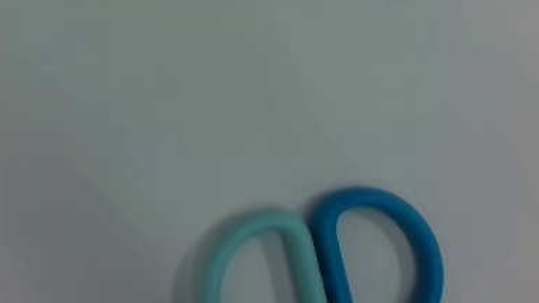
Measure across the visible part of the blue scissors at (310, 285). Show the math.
Actual size ≈ 5.3 cm
Edges: (199, 285), (443, 285)
Apparent size = 443 - 199 = 244 px
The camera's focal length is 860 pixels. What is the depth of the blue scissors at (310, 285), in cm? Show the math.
Distance = focal length × actual size / apparent size = 860 × 5.3 / 244 = 18.7 cm
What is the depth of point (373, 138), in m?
0.191
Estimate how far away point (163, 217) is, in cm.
18.4
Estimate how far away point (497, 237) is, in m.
0.192
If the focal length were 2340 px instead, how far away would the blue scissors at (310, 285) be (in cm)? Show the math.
Distance = focal length × actual size / apparent size = 2340 × 5.3 / 244 = 50.8 cm
